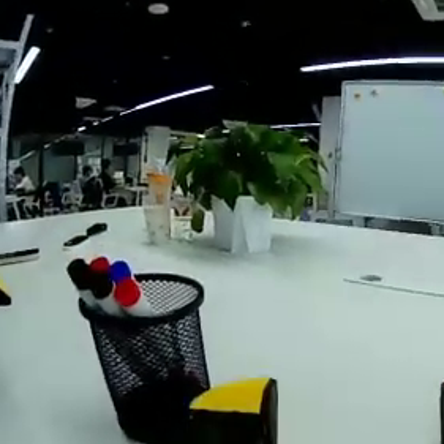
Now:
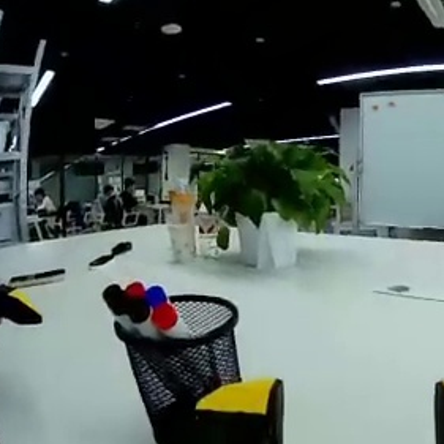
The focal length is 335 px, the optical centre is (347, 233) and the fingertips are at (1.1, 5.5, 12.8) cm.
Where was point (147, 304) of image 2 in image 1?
[110, 279]
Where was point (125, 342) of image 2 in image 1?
[89, 319]
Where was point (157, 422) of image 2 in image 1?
[121, 406]
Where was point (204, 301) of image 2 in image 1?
[171, 280]
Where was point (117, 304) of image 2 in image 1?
[81, 278]
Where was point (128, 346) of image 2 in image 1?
[92, 325]
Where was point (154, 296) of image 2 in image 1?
[118, 271]
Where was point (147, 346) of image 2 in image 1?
[110, 324]
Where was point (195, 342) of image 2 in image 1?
[157, 320]
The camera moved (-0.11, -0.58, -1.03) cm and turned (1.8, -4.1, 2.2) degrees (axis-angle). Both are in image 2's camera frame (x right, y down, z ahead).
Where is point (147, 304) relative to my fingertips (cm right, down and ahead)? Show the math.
Same point in image 1: (110, 279)
Lens distortion: too large to triangulate
Depth by eye ~ 15.8 cm
Right of the camera ~ -11.1 cm
Down from the camera ~ 4.0 cm
From the fingertips = (right, down, depth) - fingertips = (-11.1, 4.0, 15.8) - (1.1, 5.5, 12.8) = (-12.2, -1.5, 3.0) cm
Between the fingers? no
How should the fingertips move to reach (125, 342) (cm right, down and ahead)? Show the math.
Same point in image 1: (89, 319)
Lens distortion: too large to triangulate
Depth by eye ~ 15.8 cm
Right of the camera ~ -13.1 cm
Down from the camera ~ 6.4 cm
From the fingertips = (right, down, depth) - fingertips = (-13.1, 6.4, 15.8) - (1.1, 5.5, 12.8) = (-14.2, 0.9, 3.0) cm
Between the fingers? no
